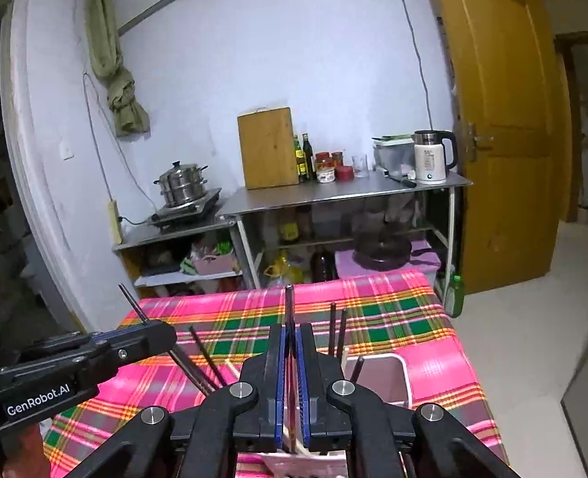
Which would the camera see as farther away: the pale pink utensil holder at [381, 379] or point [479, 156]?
Between the pale pink utensil holder at [381, 379] and point [479, 156], the more distant from the lens is point [479, 156].

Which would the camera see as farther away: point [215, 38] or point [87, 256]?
Between point [215, 38] and point [87, 256], the more distant from the lens is point [215, 38].

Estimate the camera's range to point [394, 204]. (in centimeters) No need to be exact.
The z-distance from the camera to point [394, 204] is 152 centimetres.

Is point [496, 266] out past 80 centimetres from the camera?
yes

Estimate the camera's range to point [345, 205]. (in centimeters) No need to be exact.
Relative to the camera, point [345, 205] sits at a depth of 158 centimetres.

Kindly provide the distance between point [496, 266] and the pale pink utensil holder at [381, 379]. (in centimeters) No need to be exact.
The distance from point [496, 266] to the pale pink utensil holder at [381, 379] is 158 centimetres.

